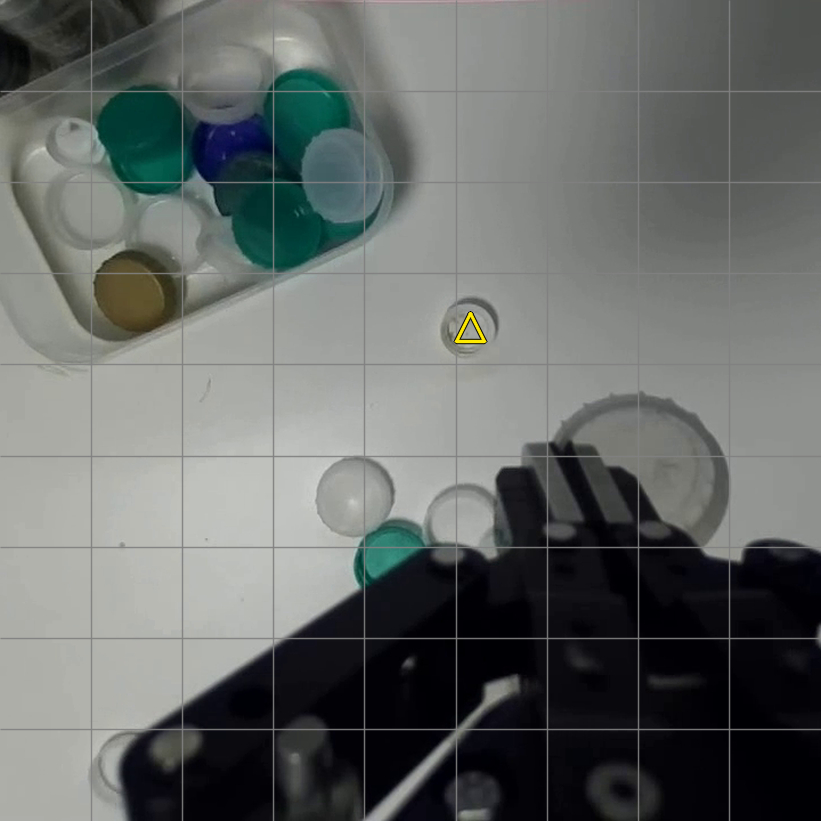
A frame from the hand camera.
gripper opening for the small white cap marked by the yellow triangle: 2.9 centimeters.
